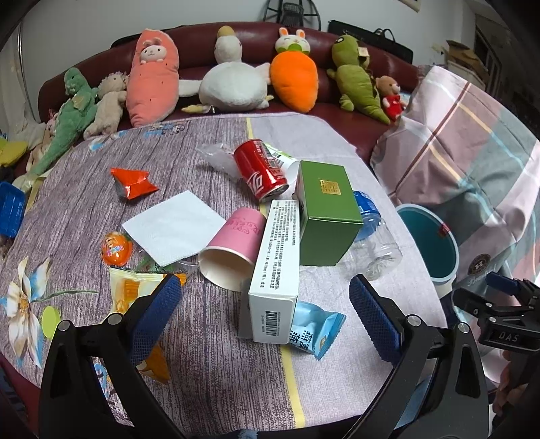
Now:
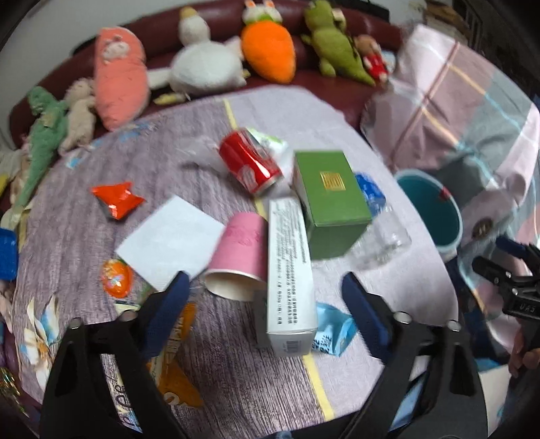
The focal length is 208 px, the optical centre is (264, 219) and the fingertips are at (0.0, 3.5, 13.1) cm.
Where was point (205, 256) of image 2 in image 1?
[203, 242]
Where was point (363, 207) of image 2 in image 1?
[356, 213]
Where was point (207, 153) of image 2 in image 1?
[223, 157]
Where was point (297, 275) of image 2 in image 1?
[285, 253]
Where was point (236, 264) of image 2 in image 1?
[231, 245]
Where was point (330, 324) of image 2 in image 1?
[313, 322]
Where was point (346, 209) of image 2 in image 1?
[339, 211]
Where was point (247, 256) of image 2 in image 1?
[243, 241]
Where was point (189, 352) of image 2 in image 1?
[168, 329]
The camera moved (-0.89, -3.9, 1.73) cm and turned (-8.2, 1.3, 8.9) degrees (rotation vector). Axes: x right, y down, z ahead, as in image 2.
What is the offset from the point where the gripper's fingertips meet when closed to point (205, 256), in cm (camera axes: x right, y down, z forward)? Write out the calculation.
In image 1: (203, 242)
Lens distortion: small
Without the rotation = (203, 242) rotated by (8.2, -1.3, -8.9) degrees = (200, 222)
Parallax in y = 222 - 256 = -34 px
Pixels from centre = 222 - 219 = 3 px
Depth = (focal length × move down - pixels from centre × move ahead) / parallax = (208 × (-3.9) - 3 × 1.73) / (-34) = (-811.2 - 5.19) / (-34) = -816.39 / (-34) = 24.0 cm
Right of the camera ≈ -7.2 cm
Down from the camera ≈ 4.4 cm
From the fingertips = (right, down, depth) - fingertips = (-7.2, 4.4, 24.0) - (0.0, 3.5, 13.1) = (-7.2, 0.9, 10.9) cm
Between the fingers? no
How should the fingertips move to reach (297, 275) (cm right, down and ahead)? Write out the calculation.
In image 1: (285, 253)
Lens distortion: small
Without the rotation = (285, 253) rotated by (8.2, -1.3, -8.9) degrees = (283, 220)
Parallax in y = 220 - 275 = -55 px
Pixels from centre = 220 - 219 = 1 px
Depth = (focal length × move down - pixels from centre × move ahead) / parallax = (208 × (-3.9) - 1 × 1.73) / (-55) = (-811.2 - 1.73) / (-55) = -812.93 / (-55) = 14.8 cm
Right of the camera ≈ 2.5 cm
Down from the camera ≈ 4.1 cm
From the fingertips = (right, down, depth) - fingertips = (2.5, 4.1, 14.8) - (0.0, 3.5, 13.1) = (2.5, 0.6, 1.7) cm
Between the fingers? maybe
